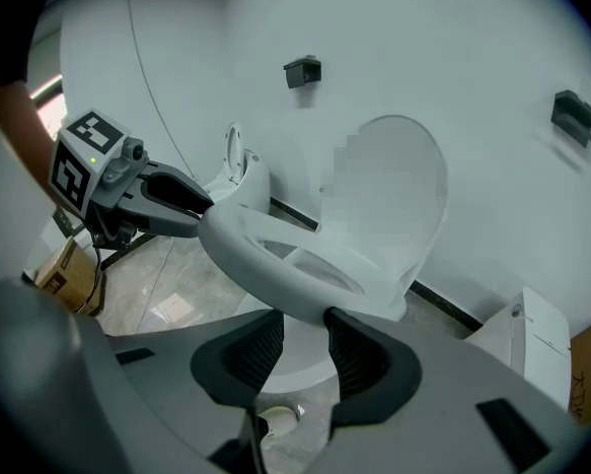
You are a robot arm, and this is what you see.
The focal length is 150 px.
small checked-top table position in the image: not found
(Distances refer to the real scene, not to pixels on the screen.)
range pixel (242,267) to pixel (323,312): 69 mm
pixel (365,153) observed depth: 362 mm
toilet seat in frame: Y
